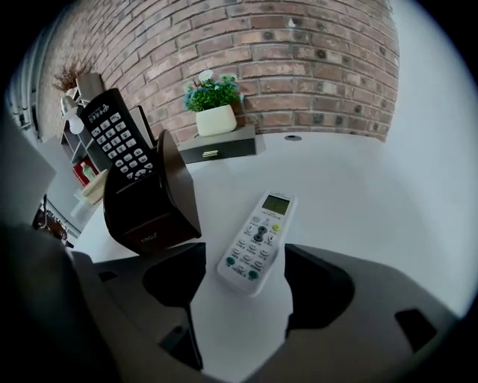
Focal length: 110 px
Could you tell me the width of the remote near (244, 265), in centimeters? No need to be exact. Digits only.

4

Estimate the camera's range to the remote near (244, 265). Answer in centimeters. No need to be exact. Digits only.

10

